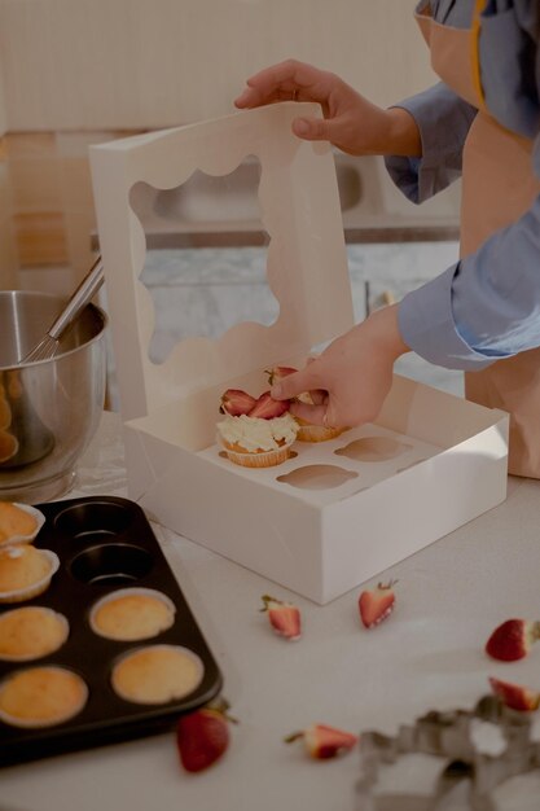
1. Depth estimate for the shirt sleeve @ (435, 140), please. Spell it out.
one hundred fifty-eight centimetres
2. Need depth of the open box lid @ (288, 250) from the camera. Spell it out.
one hundred fifty-three centimetres
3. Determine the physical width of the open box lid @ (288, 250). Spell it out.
twenty-four centimetres
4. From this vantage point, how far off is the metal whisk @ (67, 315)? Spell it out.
one hundred fifty centimetres
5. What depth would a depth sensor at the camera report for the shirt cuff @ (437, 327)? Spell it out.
one hundred thirty-three centimetres
